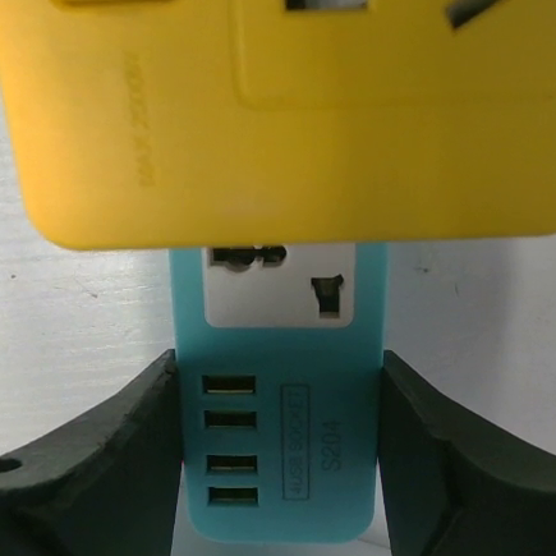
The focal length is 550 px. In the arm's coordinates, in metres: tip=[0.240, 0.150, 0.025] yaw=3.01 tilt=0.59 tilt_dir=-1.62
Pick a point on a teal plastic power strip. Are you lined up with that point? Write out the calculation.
Teal plastic power strip: at (280, 384)
Going straight down, the gripper lands at: (282, 362)
Offset right in the image ≈ 0.001 m
Offset up in the image ≈ 0.005 m (measured in the arm's xy plane; from this camera angle, the point appears below the landing spot)
Image right, in the arm's axes = (cos(yaw), sin(yaw)) = (cos(3.01), sin(3.01)) = (-0.991, 0.131)
Image up, in the arm's axes = (-sin(yaw), cos(yaw)) = (-0.131, -0.991)
Move = offset right · image right + offset up · image up = 0.001 · (-0.991, 0.131) + 0.005 · (-0.131, -0.991) = (-0.002, -0.005) m
Target = tip + move = (0.240, 0.150) + (-0.002, -0.005) = (0.238, 0.145) m
Length of the move = √((-0.002)² + (-0.005)²) = 0.005 m
Lined up (within 0.02 m)? 0.005 < 0.02, so yes
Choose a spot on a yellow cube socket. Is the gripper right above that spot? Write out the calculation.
Yellow cube socket: at (239, 113)
Going straight down, the gripper lands at: (282, 362)
Offset right in the image ≈ -0.001 m
Offset up in the image ≈ 0.062 m
Image right, in the arm's axes = (cos(yaw), sin(yaw)) = (cos(3.01), sin(3.01)) = (-0.991, 0.131)
Image up, in the arm's axes = (-sin(yaw), cos(yaw)) = (-0.131, -0.991)
Move = offset right · image right + offset up · image up = -0.001 · (-0.991, 0.131) + 0.062 · (-0.131, -0.991) = (-0.007, -0.062) m
Target = tip + move = (0.240, 0.150) + (-0.007, -0.062) = (0.233, 0.088) m
Length of the move = √((-0.007)² + (-0.062)²) = 0.062 m
Lined up (within 0.02 m)? 0.062 ≥ 0.02, so no
